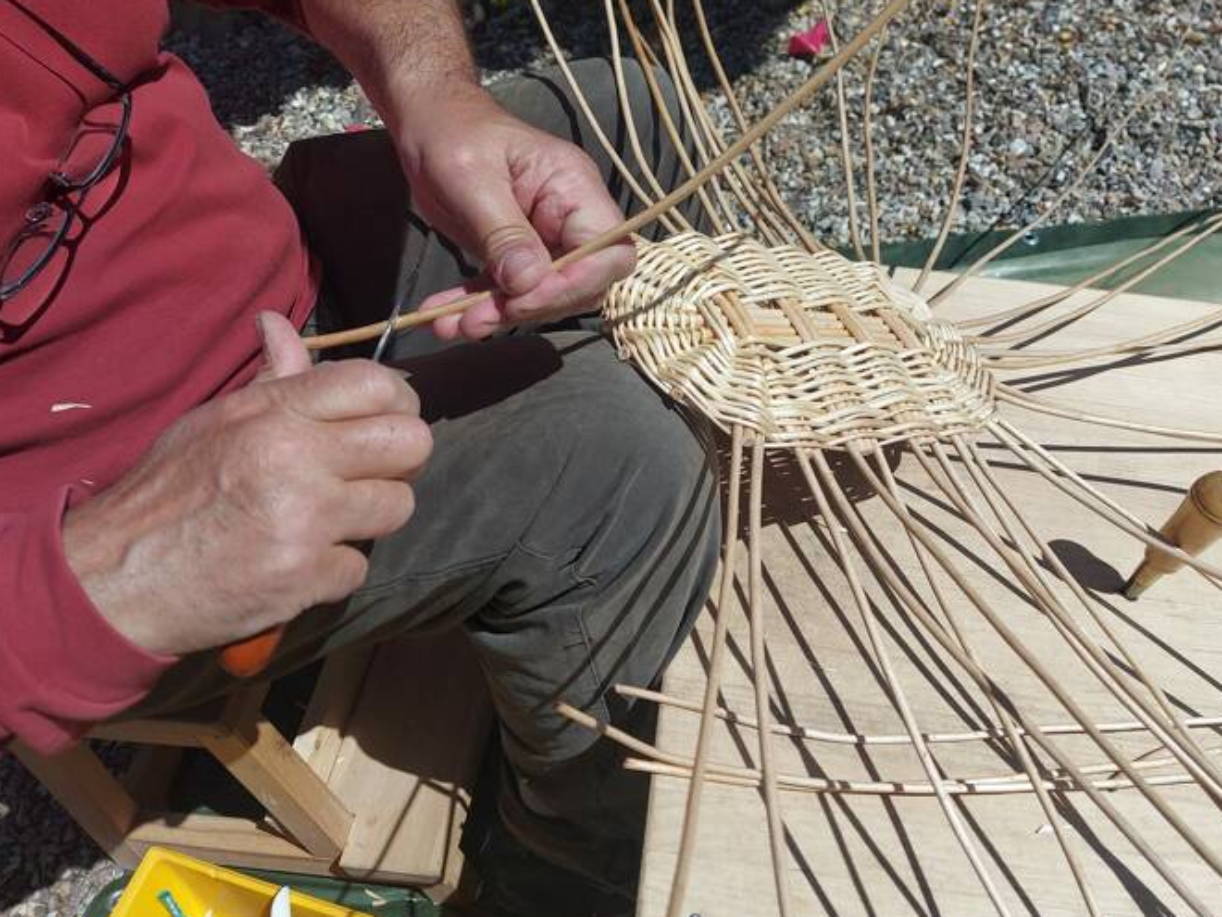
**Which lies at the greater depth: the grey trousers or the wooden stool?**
The more distant is the wooden stool.

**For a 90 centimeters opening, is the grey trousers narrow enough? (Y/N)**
Y.

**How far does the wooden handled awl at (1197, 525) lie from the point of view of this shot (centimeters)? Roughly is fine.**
About 71 centimeters from the camera.

